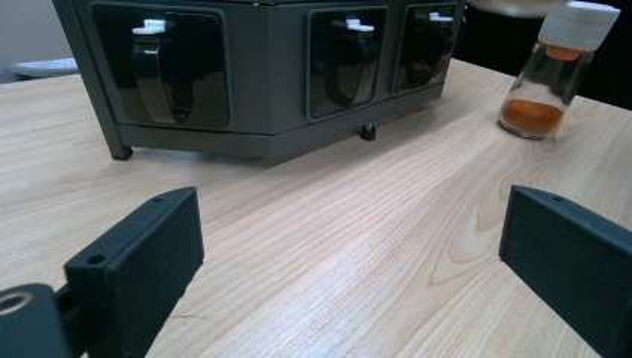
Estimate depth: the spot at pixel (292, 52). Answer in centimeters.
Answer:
23.3
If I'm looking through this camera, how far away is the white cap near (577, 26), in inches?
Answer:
12.2
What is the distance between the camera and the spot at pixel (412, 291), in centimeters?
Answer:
18.7
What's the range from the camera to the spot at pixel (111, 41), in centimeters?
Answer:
21.7
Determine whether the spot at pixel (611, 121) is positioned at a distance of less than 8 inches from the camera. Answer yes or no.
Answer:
No.
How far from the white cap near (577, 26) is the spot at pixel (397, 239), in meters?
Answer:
0.287
